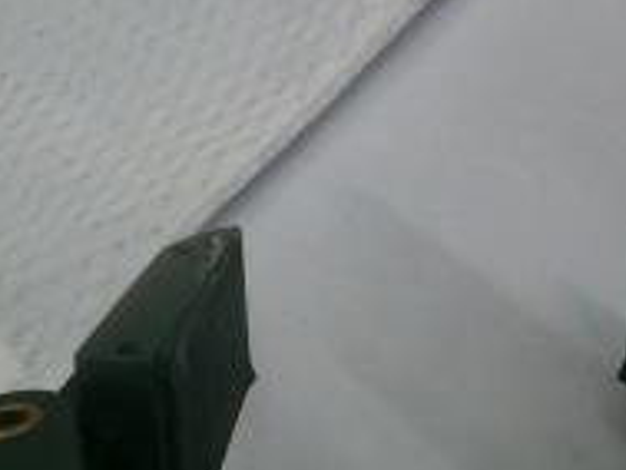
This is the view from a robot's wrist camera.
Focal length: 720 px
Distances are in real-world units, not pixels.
Can you estimate how far the spot at pixel x=442, y=316 is from the spot at pixel x=279, y=220?
approximately 4.1 cm
What is the distance between the camera and the spot at pixel x=14, y=405?
approximately 7.3 cm
Let me know the depth of the spot at pixel x=465, y=117.
approximately 14.5 cm
Identify whichever of the spot at pixel x=11, y=269 and the spot at pixel x=299, y=326 lies farther from the camera.
the spot at pixel x=11, y=269
